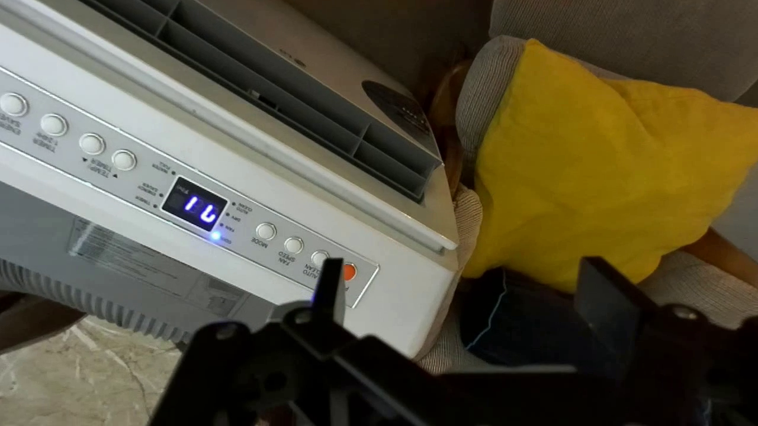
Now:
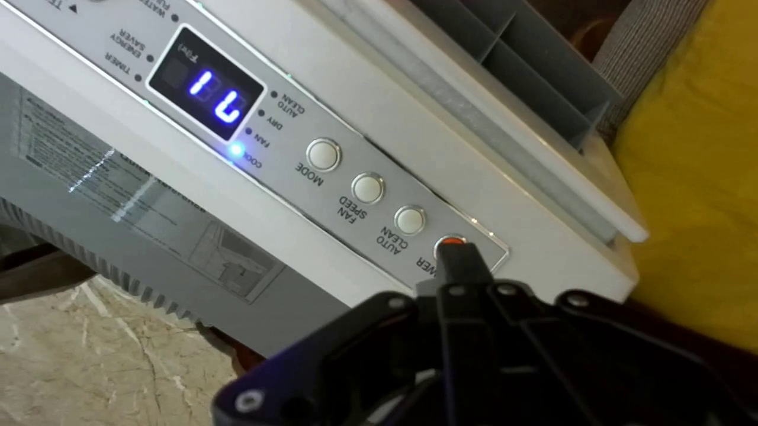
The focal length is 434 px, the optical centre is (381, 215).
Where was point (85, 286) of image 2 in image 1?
[75, 328]
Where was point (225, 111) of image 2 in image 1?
[206, 216]
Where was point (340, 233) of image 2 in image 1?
[281, 271]
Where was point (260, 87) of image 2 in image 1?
[225, 201]
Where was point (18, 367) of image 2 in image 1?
[17, 407]
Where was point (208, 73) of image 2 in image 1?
[195, 198]
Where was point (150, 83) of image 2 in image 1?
[162, 207]
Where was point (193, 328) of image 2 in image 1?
[173, 347]
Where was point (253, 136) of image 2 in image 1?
[224, 227]
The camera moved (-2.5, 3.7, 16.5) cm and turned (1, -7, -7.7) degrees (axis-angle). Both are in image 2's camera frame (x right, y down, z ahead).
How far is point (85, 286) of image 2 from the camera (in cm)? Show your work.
Match in image 1: (75, 328)
Lens distortion: small
Corrected for the turn = (75, 328) rotated by (-1, 7, 7.7) degrees = (136, 292)
Disparity in x = 136 - 85 = 51 px
Pixels from centre = 136 - 381 = -245 px
Depth = (focal length × move right - pixels from centre × move ahead) / disparity = (434 × (-2.5) - (-245) × 16.5) / 51 = (-1085 - (-4042.5)) / 51 = 2957.5 / 51 = 58.0 cm
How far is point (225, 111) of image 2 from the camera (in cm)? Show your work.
Match in image 1: (206, 216)
Lens distortion: small
Corrected for the turn = (206, 216) rotated by (-1, 7, 7.7) degrees = (266, 204)
Disparity in y = 204 - 111 = 93 px
Pixels from centre = 204 - 215 = -11 px
Depth = (focal length × move down - pixels from centre × move ahead) / disparity = (434 × 3.7 - (-11) × 16.5) / 93 = (1605.8 - (-181.5)) / 93 = 1787.3 / 93 = 19.2 cm
